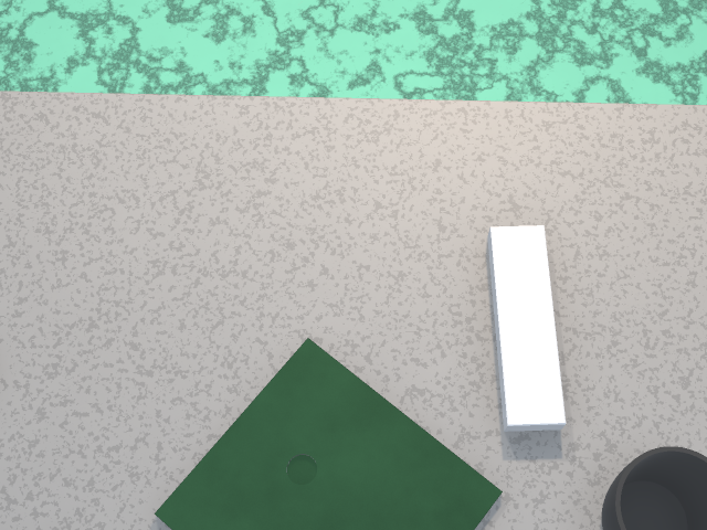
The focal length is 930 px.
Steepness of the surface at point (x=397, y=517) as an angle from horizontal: 0 degrees
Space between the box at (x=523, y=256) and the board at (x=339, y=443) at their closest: 37 mm
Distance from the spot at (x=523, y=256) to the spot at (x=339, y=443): 197 mm
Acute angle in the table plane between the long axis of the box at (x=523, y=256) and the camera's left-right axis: 89 degrees
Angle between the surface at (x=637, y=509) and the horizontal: 0 degrees
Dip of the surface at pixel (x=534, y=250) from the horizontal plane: 0 degrees
